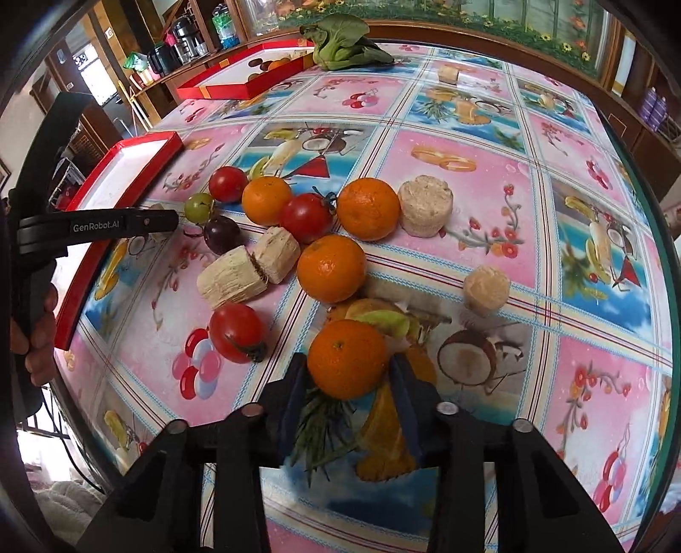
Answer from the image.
Let me know whether the orange at (348, 352) exceeds 6 centimeters in width. Write 1 for yes and 0 for no.
0
Tell which is farther away: the red tomato at (235, 327) or the red-rimmed white tray at (140, 160).
The red-rimmed white tray, it's more distant.
What's the camera depth reading for the orange at (348, 352)?
10.2 centimeters.
